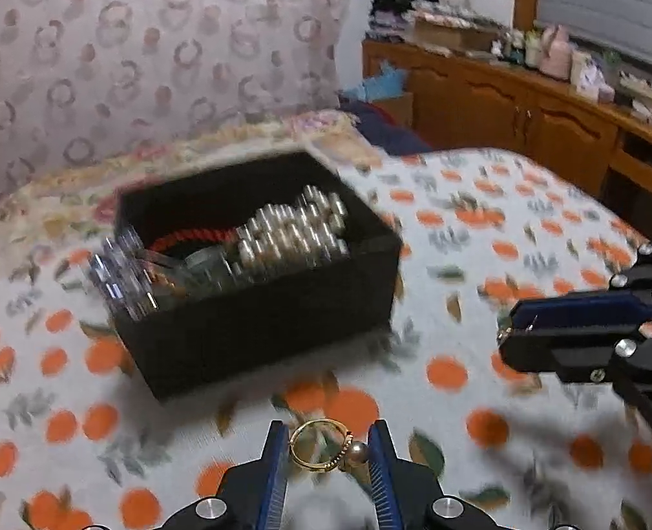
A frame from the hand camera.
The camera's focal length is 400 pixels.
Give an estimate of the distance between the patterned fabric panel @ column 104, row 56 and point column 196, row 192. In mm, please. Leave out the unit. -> 1861
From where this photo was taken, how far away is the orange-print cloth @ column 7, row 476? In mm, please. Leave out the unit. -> 130
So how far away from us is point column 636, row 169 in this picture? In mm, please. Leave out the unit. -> 964
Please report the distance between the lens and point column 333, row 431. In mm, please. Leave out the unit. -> 161
